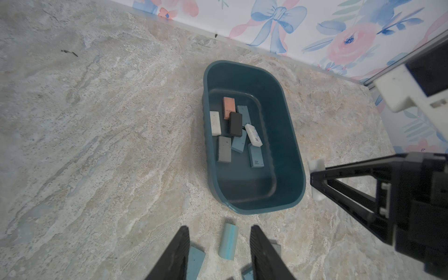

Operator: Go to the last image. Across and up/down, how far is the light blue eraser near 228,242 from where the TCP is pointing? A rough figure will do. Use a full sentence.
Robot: In the wrist camera view, aligning the jaws with the light blue eraser near 228,242 takes a move of 1 centimetre right and 14 centimetres down.
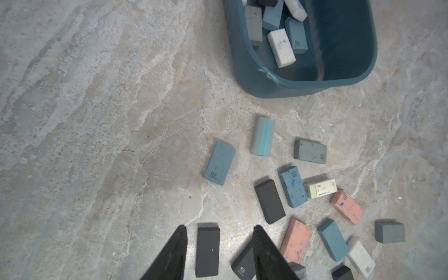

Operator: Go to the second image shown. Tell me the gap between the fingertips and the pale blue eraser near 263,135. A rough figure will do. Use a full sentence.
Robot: The Euclidean distance from the gripper fingertips to the pale blue eraser near 263,135 is 12 centimetres.
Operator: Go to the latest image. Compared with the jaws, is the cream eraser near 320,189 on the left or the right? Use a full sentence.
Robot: To bring the tool in line with the cream eraser near 320,189, nudge it right.
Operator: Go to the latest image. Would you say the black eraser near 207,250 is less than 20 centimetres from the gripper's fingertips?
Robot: Yes
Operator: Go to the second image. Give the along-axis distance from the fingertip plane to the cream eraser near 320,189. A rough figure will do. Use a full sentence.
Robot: Measured along the approach axis, the fingertips are short of the cream eraser near 320,189 by 10 centimetres.
